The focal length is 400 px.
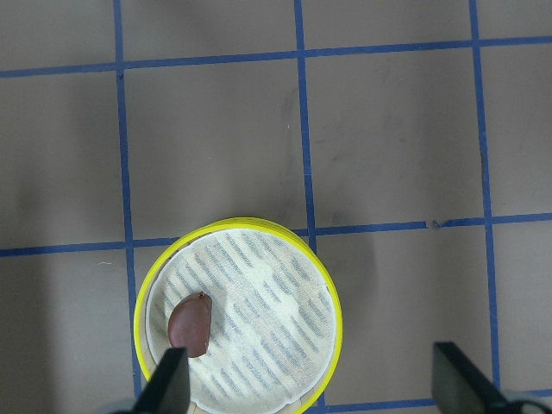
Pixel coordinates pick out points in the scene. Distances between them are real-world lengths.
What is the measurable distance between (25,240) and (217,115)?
30.9 cm

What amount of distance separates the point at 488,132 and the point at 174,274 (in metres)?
0.446

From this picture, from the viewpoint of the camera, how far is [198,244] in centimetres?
45.0

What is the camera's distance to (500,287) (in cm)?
53.7

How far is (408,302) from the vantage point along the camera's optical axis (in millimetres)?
537

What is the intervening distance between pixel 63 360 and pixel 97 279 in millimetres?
120

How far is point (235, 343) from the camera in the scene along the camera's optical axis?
44.9 cm

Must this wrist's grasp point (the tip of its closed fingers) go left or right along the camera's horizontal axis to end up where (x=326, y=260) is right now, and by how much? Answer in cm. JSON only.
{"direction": "right", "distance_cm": 5.0}

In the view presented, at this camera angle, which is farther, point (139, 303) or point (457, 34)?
point (457, 34)

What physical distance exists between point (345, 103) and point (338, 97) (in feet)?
0.040

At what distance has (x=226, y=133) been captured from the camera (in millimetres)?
536

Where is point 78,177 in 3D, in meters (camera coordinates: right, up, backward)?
(-0.272, 0.036, -0.535)

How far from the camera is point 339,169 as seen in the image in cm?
53.7

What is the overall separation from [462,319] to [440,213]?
0.147m

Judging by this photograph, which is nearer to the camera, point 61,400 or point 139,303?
point 139,303

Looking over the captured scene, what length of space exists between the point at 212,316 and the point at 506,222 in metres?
0.404

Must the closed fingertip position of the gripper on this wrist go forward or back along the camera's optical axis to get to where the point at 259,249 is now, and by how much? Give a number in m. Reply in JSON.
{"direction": "forward", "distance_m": 0.290}

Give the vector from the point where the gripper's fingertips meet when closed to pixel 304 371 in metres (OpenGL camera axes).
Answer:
(0.016, -0.127, -0.287)

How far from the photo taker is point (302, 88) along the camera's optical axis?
1.761 feet

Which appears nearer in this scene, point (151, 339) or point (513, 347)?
point (151, 339)

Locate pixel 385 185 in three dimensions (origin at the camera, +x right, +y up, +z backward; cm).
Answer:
(14.0, 2.5, -53.7)

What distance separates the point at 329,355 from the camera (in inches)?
17.02

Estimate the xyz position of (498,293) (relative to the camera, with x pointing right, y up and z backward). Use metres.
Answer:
(0.294, -0.121, -0.537)

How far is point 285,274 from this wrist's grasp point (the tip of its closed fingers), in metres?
0.291

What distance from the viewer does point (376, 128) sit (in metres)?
0.537
